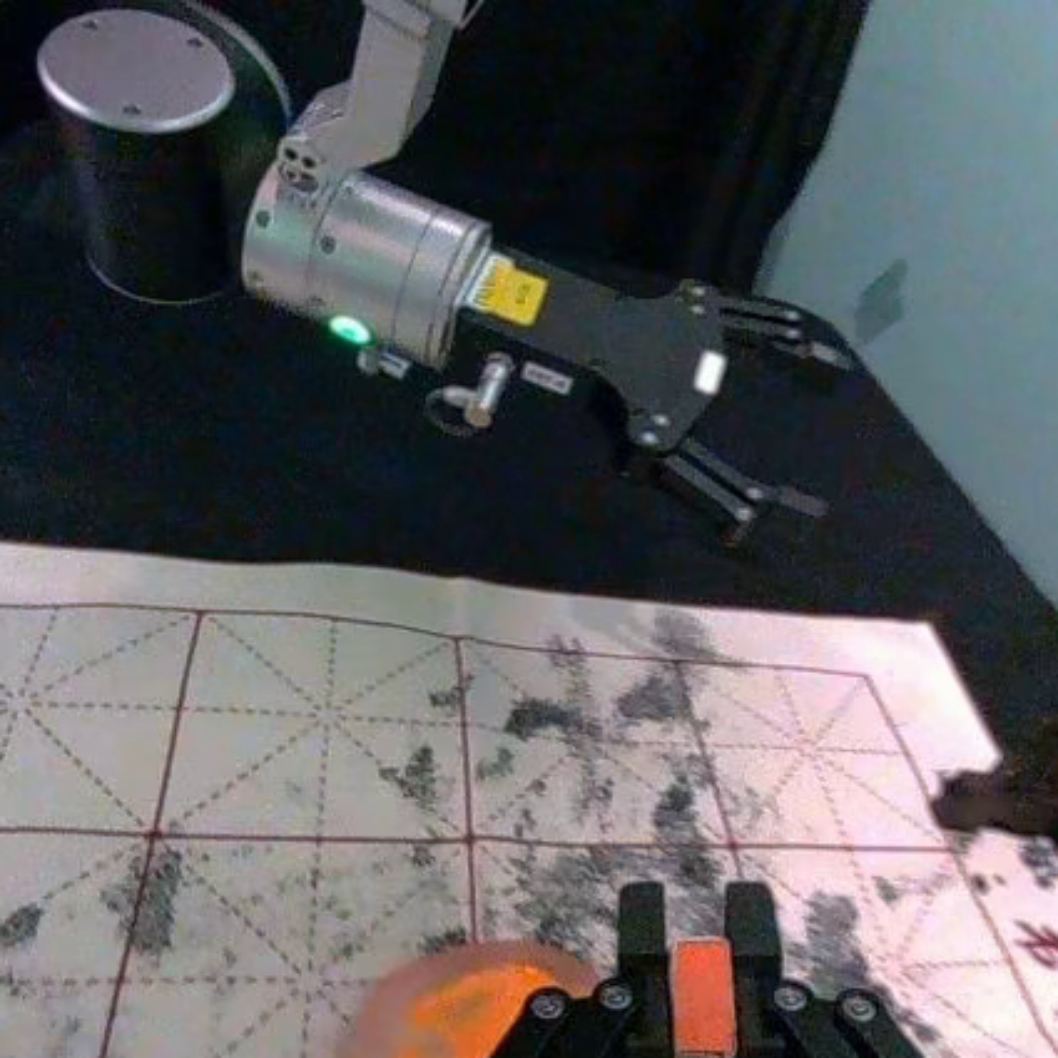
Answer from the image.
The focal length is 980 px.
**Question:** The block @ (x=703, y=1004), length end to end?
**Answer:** Around 0.016 m, longest side.

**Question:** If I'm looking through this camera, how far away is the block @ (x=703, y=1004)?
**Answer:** It's about 0.140 m away.

